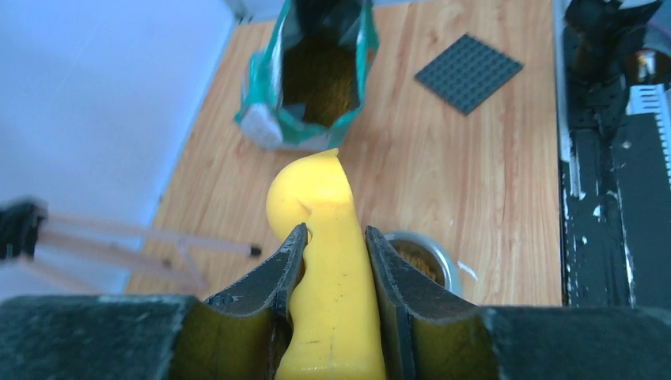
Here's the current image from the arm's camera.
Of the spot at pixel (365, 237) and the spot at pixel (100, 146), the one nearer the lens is the spot at pixel (365, 237).
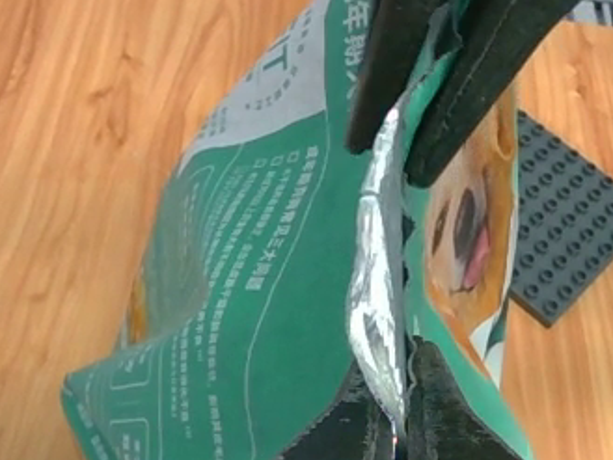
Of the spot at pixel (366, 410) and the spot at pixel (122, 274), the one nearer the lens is the spot at pixel (366, 410).
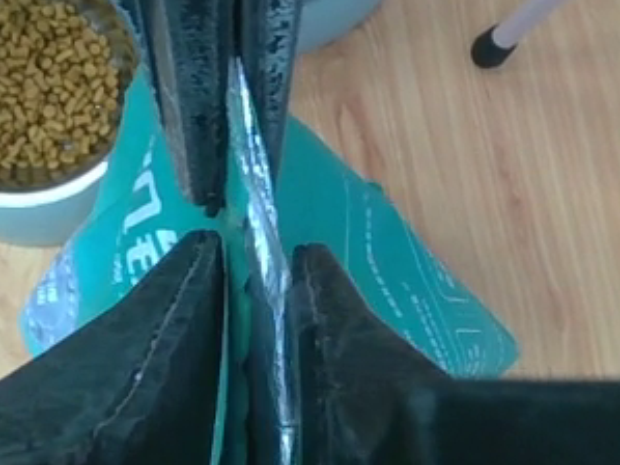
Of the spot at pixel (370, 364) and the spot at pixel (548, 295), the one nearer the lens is the spot at pixel (370, 364).
